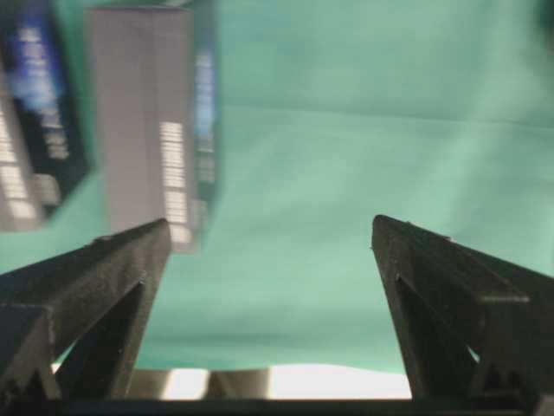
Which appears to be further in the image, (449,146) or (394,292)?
(449,146)

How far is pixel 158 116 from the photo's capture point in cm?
30.0

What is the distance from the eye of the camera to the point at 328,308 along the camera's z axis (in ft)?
1.519

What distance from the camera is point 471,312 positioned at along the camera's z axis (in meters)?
0.097

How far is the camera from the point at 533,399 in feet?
0.257

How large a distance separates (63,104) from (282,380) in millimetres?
295

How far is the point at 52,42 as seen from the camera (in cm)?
35.5

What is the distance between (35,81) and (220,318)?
0.781 ft

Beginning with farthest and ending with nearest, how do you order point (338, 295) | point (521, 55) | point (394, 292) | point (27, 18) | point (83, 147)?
point (338, 295), point (83, 147), point (521, 55), point (27, 18), point (394, 292)

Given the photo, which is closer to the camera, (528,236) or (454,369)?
(454,369)

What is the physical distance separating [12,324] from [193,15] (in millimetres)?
238

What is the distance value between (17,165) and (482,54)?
29.4cm

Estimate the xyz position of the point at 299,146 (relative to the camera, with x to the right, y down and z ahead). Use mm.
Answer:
(19, -49, 399)

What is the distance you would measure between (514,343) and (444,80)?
31.8 centimetres

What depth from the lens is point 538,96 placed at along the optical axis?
14.66 inches

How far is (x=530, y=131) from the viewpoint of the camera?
1.258 ft

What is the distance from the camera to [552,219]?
0.413m

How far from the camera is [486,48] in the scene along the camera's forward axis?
360 millimetres

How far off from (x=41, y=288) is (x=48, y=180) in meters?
0.265

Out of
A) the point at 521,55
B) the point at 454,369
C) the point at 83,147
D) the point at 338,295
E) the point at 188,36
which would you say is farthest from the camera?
the point at 338,295

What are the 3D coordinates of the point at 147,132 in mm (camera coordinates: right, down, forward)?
(-68, -45, 304)

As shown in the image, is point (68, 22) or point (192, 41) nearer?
point (192, 41)

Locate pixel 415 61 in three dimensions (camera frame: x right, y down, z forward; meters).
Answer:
(0.092, -0.100, 0.367)
